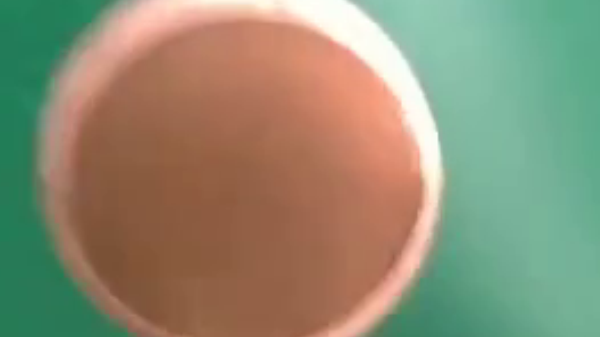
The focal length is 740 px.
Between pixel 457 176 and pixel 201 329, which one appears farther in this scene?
pixel 457 176

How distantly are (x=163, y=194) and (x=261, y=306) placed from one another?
0.96 inches

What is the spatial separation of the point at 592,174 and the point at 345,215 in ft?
0.471

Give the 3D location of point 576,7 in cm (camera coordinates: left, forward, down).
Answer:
(-8.5, 22.7, -4.9)

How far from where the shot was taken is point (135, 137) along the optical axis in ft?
0.394

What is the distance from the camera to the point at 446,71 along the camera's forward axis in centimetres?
22.8

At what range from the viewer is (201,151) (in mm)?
119

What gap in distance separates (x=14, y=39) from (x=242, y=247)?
0.442ft

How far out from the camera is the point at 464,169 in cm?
23.2

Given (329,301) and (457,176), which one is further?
(457,176)

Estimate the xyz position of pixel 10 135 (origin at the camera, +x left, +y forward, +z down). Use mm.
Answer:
(86, 228, -9)

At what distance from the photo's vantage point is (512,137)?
0.761 ft

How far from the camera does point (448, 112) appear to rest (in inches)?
9.04

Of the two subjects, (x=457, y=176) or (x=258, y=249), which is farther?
(x=457, y=176)

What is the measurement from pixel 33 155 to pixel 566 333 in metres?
0.182

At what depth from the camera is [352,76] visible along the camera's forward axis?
0.388 ft

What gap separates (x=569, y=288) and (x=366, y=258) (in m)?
0.144

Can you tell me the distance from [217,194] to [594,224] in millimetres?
162

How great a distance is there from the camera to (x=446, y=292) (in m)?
0.238

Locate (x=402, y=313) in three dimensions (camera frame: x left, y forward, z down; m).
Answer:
(-0.034, 0.239, 0.048)

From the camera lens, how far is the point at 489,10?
226 mm
